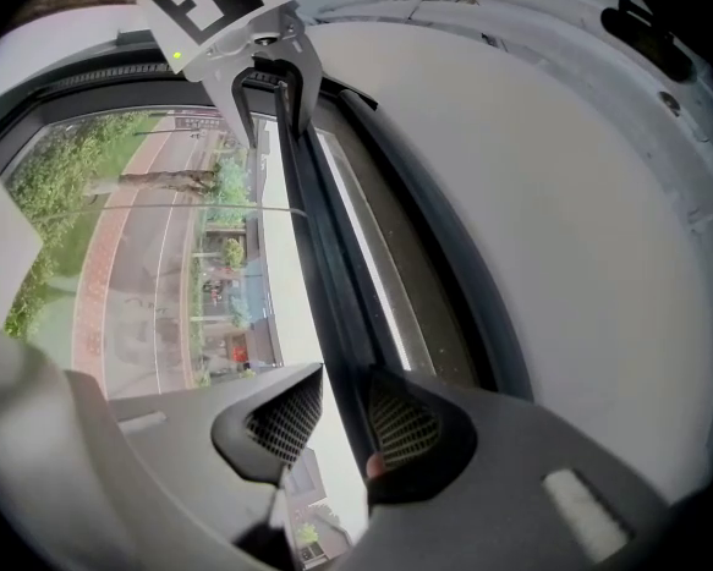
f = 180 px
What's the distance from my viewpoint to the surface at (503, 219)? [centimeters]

22.5

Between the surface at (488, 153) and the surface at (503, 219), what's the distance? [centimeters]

11.0

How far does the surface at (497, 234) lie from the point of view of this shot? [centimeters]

23.7

